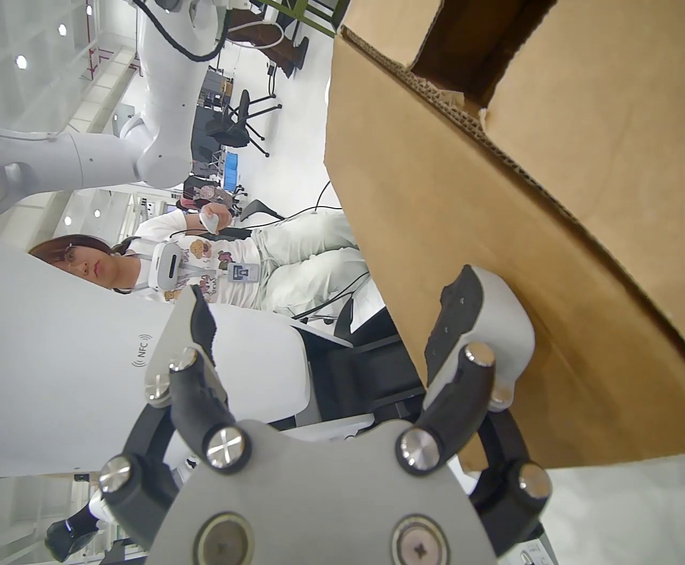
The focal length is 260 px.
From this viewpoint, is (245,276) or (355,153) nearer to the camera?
(355,153)

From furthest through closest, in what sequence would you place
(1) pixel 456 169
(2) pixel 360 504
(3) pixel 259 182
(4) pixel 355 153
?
(3) pixel 259 182, (4) pixel 355 153, (1) pixel 456 169, (2) pixel 360 504

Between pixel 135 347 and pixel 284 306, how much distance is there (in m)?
0.62

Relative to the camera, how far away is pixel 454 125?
0.347 feet

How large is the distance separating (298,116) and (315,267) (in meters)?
2.04

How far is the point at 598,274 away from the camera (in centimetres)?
6.1

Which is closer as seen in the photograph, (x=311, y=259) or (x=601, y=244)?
(x=601, y=244)

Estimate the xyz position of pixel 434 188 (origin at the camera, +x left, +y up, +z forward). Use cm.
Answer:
(-4.8, 4.0, 11.9)

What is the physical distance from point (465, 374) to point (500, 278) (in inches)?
1.51

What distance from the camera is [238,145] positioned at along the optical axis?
2853 millimetres

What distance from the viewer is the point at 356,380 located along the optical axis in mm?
672

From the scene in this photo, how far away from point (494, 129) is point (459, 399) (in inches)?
3.64

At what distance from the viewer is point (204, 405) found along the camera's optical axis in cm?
6.6

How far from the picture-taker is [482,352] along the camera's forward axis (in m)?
0.07

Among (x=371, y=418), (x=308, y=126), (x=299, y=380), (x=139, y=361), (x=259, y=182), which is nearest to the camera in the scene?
(x=139, y=361)

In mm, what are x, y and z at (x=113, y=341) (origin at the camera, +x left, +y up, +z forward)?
(239, -75, 267)

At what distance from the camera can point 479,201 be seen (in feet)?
0.31

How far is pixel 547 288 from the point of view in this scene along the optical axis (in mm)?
75

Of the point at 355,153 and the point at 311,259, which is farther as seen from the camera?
the point at 311,259

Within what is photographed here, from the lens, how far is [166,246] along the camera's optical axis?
2.540ft

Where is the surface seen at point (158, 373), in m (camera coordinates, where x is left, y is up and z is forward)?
(0.055, -0.032, 0.078)

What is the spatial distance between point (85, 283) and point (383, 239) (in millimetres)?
357
